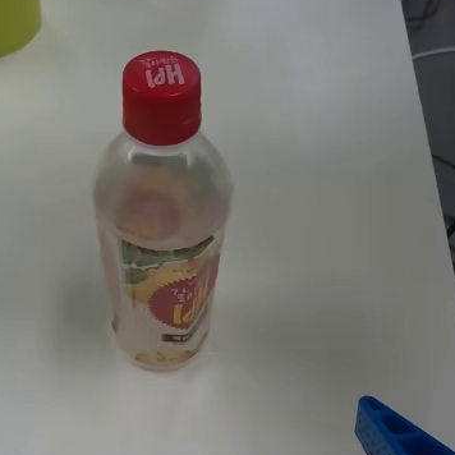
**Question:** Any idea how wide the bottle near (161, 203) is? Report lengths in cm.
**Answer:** 6.0 cm.

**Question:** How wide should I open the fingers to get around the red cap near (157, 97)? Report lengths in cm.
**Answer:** 2.9 cm.

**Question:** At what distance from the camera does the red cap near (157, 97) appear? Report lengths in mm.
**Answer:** 180 mm.

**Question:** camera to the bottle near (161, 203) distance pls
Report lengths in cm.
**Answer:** 21.3 cm.

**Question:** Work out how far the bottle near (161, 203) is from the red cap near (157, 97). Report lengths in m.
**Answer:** 0.047 m.

